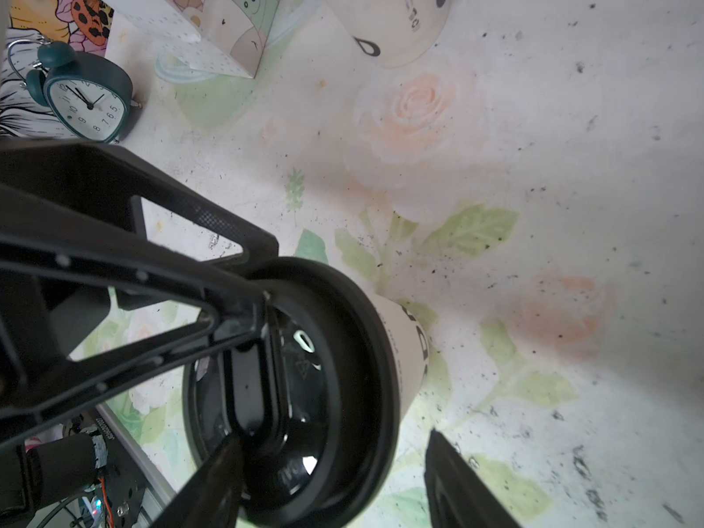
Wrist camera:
- How far away is the round black domed lid at pixel [332, 364] from the hand's fingertips?
- Around 2.7 centimetres to the round black domed lid at pixel [332, 364].
